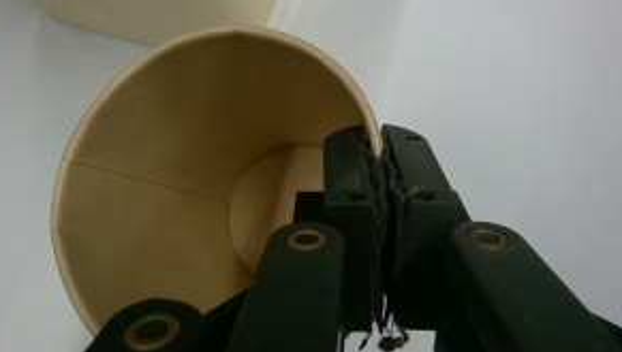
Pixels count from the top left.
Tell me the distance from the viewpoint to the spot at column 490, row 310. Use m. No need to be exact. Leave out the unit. 0.06
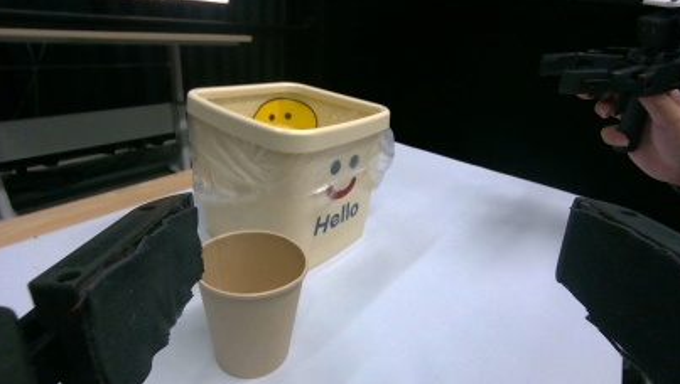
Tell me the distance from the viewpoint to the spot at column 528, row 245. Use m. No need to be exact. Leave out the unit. 0.45
